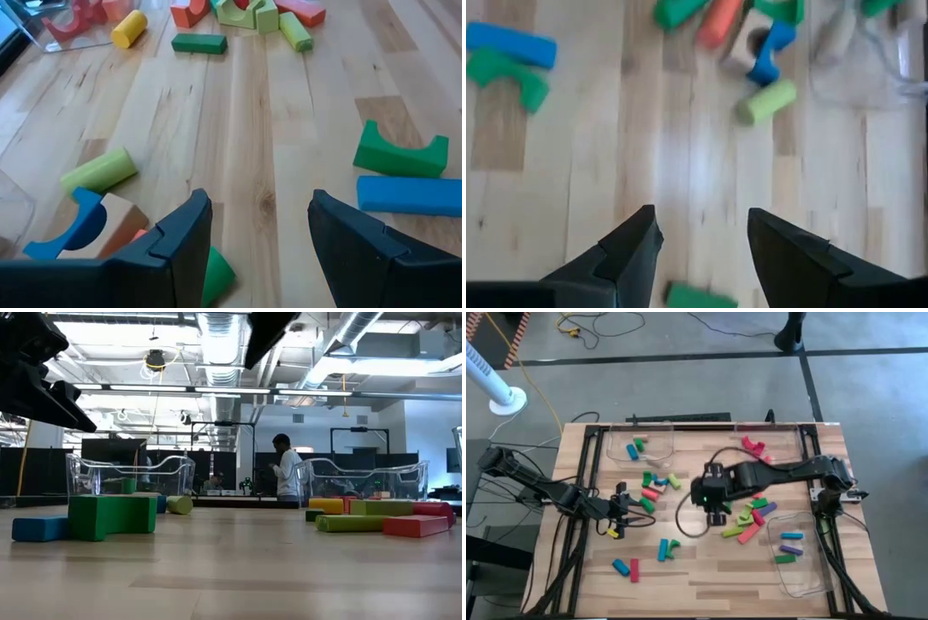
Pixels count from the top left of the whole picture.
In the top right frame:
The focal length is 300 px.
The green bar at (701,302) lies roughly 22 centimeters from the fingertips.
